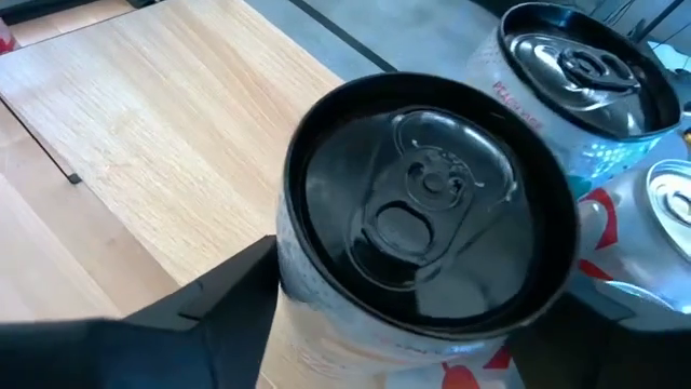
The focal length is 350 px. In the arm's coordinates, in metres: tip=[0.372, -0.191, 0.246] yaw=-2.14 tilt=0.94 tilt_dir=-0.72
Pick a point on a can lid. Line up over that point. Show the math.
Can lid: at (432, 216)
Spot straight below the gripper: (377, 252)
Gap right in the picture ≈ 0.002 m
Gap up in the picture ≈ -0.007 m (measured in the arm's xy plane; from this camera angle, the point appears above the landing spot)
Picture right, in the arm's axes = (cos(yaw), sin(yaw)) = (cos(-2.14), sin(-2.14)) = (-0.539, -0.842)
Picture up, in the arm's axes = (-sin(yaw), cos(yaw)) = (0.842, -0.539)
Move = gap right × picture right + gap up × picture up = 0.002 × (-0.539, -0.842) + (-0.007) × (0.842, -0.539) = (-0.007, 0.002) m
Target = tip + move = (0.372, -0.191) + (-0.007, 0.002) = (0.365, -0.189) m
Distance to move = √((-0.007)² + 0.002²) = 0.007 m
Lined up before the move (within 0.02 m)? 0.007 < 0.02, so yes
